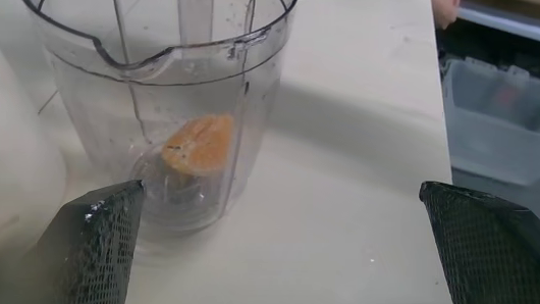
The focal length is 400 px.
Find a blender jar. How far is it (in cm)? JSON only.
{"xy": [142, 23], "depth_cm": 25.2}
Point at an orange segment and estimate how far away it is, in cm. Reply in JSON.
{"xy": [197, 151], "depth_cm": 21.1}
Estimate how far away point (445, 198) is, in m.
0.089
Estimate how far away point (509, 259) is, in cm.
6.7
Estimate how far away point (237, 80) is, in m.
0.179
